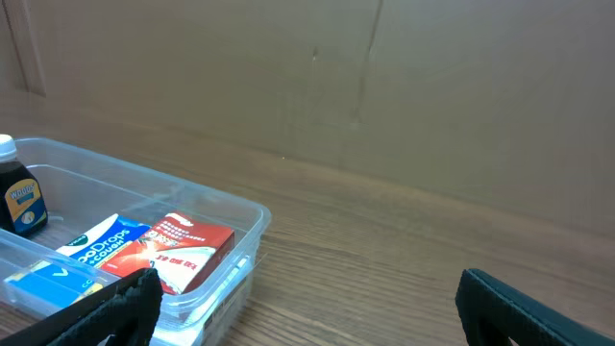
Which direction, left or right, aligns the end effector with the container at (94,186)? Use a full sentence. To line up with the container at (94,186), the gripper must shift left.
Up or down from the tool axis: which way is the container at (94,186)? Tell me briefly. It's down in the gripper's frame.
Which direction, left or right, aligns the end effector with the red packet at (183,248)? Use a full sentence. To line up with the red packet at (183,248), the gripper must shift left.
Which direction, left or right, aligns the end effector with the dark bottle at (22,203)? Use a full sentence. To line up with the dark bottle at (22,203), the gripper must shift left.
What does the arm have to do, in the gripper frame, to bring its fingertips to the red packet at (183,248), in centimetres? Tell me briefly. It's 10.4 centimetres left, 9.8 centimetres down and 14.1 centimetres forward.
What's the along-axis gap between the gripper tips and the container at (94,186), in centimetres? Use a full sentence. Along the gripper's pointing direction, the container at (94,186) lies ahead of the fingertips by 25.3 centimetres.
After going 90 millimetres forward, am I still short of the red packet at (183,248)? yes
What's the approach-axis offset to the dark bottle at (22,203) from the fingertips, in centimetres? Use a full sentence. The gripper's remaining advance to be level with the dark bottle at (22,203) is 22.6 centimetres.
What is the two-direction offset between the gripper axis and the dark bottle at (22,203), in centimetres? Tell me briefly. The gripper should go 31.8 centimetres left and 10.5 centimetres down.
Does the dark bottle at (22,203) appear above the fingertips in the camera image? Yes.
